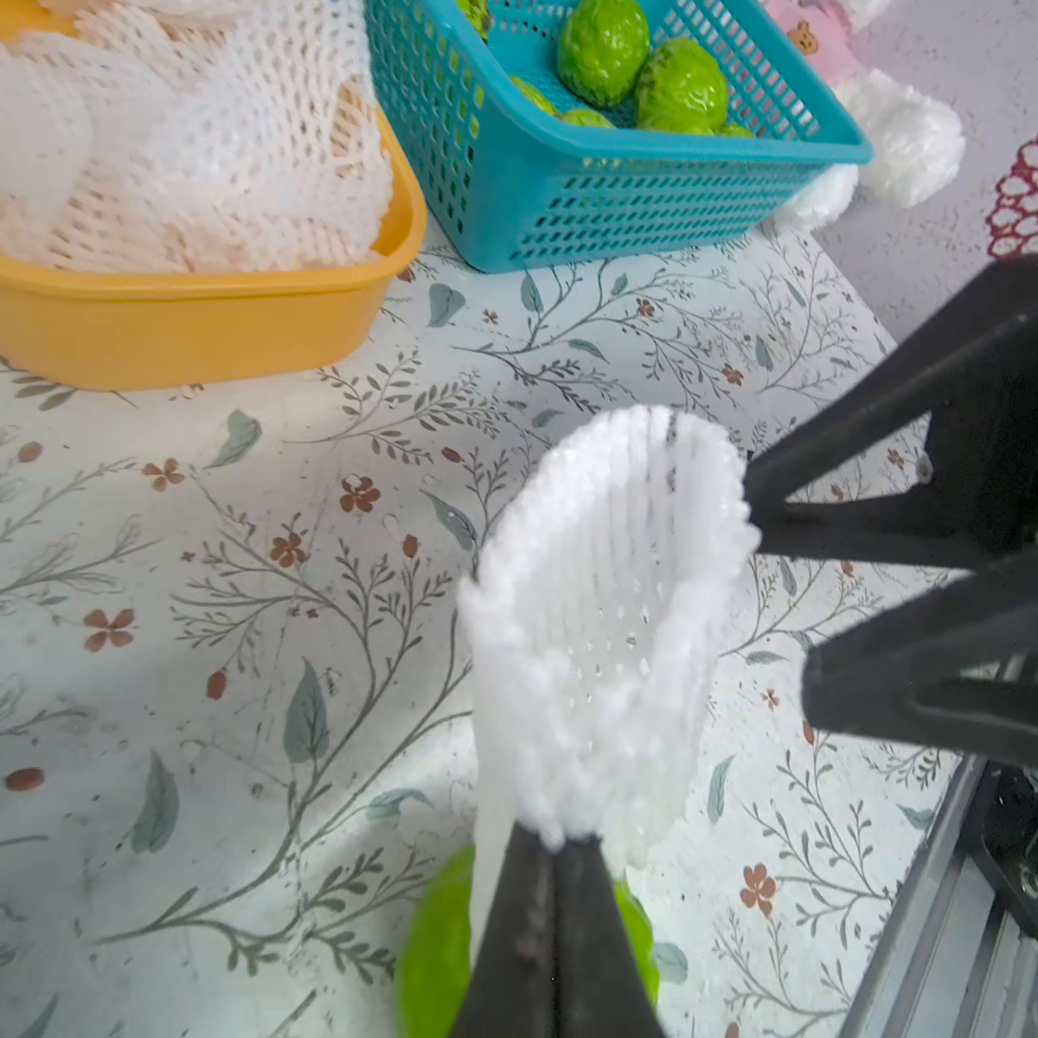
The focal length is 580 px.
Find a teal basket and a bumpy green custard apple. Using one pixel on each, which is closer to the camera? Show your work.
Teal basket: at (545, 192), depth ≈ 27.3 cm
Bumpy green custard apple: at (603, 45), depth ≈ 43.0 cm
Depths: 27.3 < 43.0
Closer to the camera: teal basket
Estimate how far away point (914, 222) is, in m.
0.555
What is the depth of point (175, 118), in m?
0.183
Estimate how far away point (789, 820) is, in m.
0.262
